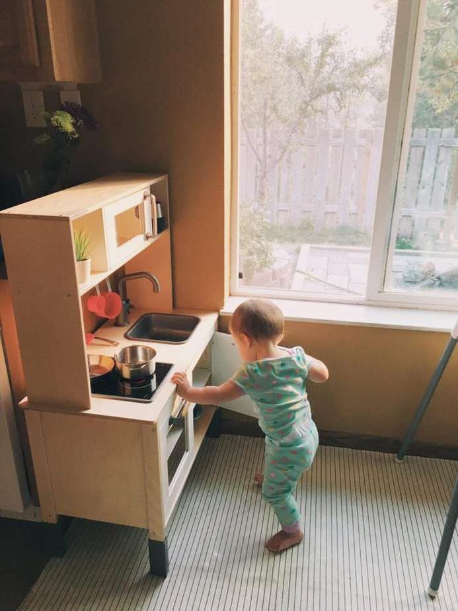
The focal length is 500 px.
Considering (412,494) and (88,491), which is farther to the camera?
(412,494)

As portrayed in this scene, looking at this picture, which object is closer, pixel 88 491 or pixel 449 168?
pixel 88 491

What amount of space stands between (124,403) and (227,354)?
71 centimetres

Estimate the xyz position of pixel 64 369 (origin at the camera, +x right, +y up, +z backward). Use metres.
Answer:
(-0.50, -0.20, -1.55)

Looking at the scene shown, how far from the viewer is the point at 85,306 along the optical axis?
201cm

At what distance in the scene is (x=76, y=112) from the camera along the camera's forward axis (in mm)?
1781

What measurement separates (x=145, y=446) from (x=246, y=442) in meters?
0.97

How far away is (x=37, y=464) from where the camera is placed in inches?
67.0

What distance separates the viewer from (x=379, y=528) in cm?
198

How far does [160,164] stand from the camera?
6.81 ft

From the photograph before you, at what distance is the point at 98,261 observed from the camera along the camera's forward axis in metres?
1.58

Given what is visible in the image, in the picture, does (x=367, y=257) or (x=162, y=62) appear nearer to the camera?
(x=162, y=62)

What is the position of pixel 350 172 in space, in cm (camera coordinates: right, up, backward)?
(52, 57, -216)

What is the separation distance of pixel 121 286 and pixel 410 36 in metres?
1.50

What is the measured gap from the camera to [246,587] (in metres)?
1.74

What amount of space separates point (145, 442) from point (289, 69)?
1.57 metres

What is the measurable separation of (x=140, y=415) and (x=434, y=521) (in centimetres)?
130

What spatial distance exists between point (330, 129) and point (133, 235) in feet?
3.11

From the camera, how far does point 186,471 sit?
196 centimetres

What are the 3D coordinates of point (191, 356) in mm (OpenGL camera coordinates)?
(-141, -192, -1889)

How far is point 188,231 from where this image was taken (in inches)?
86.0
